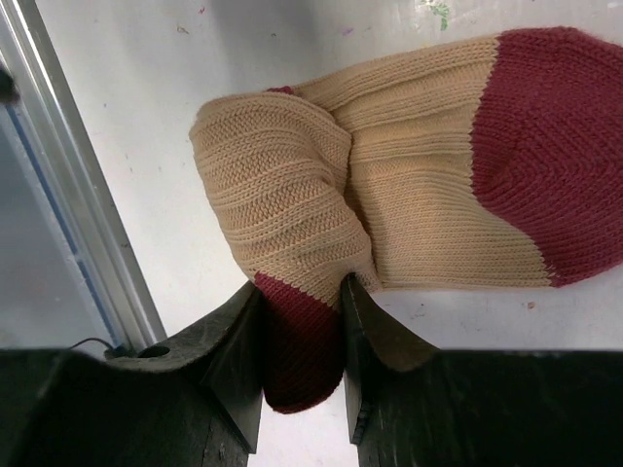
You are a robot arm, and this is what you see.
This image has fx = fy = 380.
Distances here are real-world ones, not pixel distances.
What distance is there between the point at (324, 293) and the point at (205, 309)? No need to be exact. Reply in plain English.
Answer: Just about 14 cm.
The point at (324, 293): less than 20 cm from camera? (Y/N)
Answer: Y.
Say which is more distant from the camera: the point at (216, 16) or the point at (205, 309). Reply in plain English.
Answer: The point at (205, 309) lies farther out.
